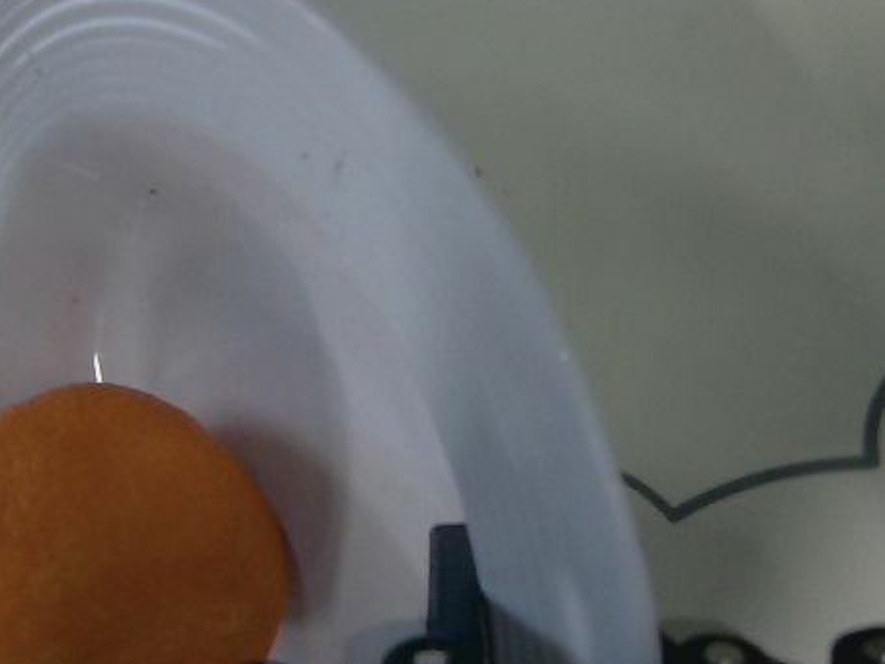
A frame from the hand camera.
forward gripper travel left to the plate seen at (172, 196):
1.7 cm
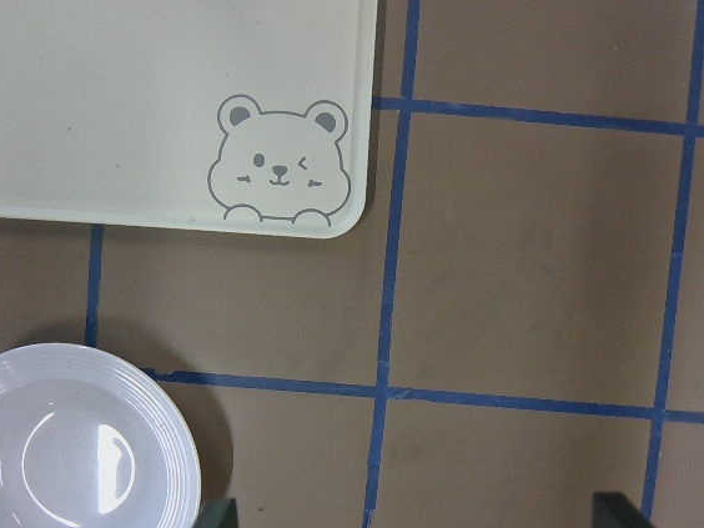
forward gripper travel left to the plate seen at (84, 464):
31.4 cm
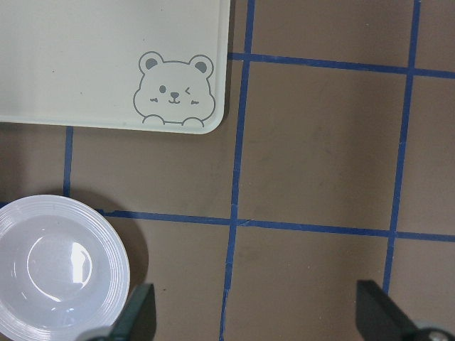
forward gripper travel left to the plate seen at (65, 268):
31.0 cm
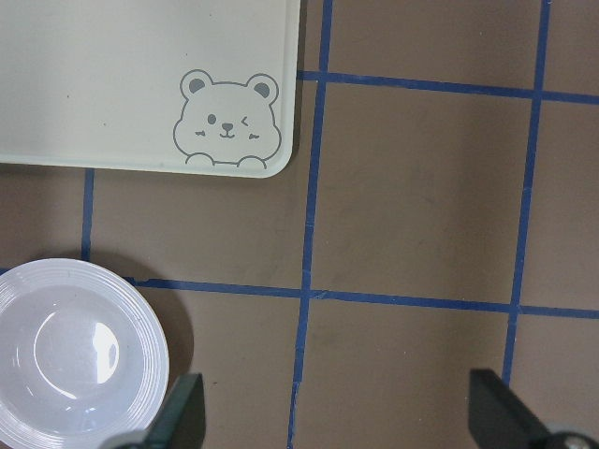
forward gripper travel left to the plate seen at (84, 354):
31.0 cm
